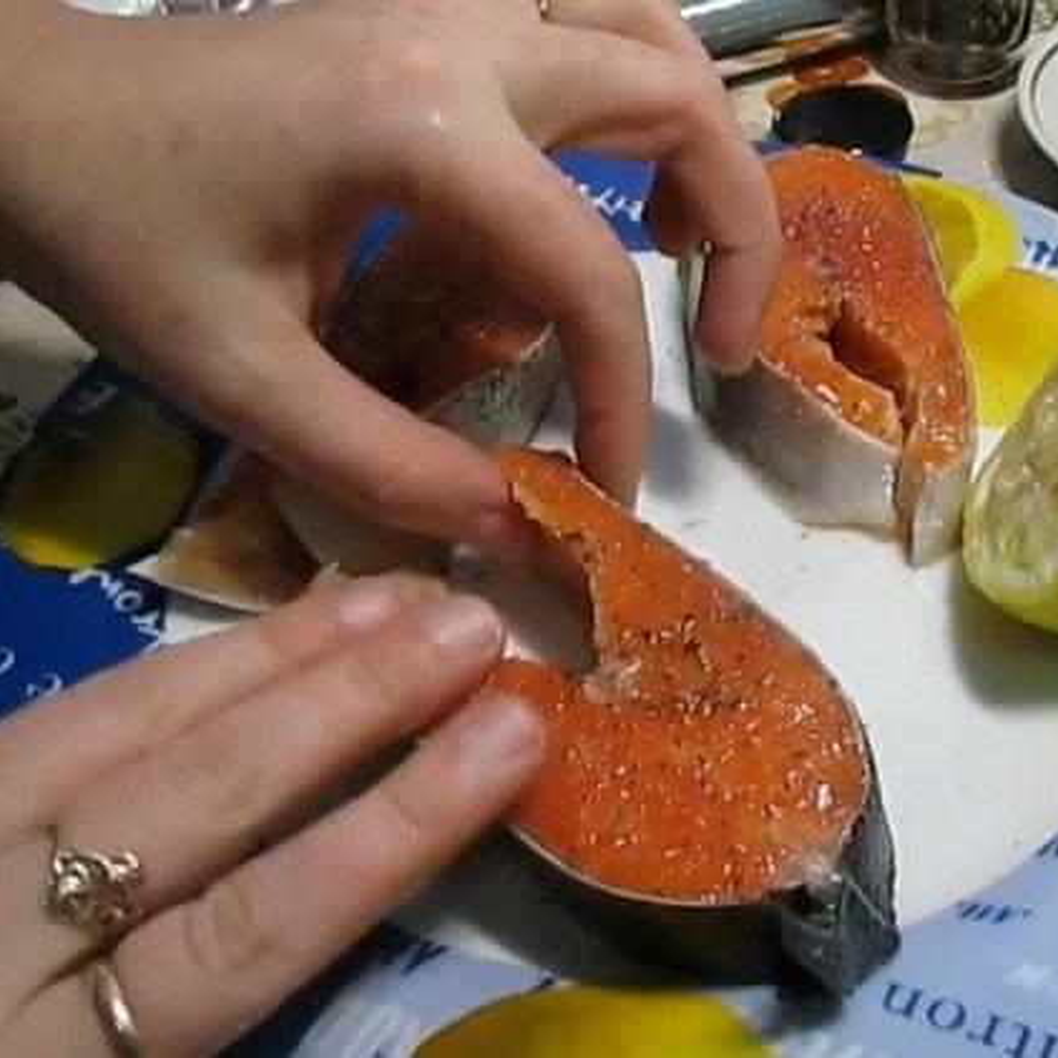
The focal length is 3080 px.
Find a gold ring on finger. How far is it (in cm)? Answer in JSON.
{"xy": [91, 888], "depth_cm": 53.3}
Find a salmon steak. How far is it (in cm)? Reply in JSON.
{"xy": [697, 755], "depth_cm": 60.6}
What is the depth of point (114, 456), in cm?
68.7
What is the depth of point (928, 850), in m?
0.606
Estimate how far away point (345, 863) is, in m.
0.543
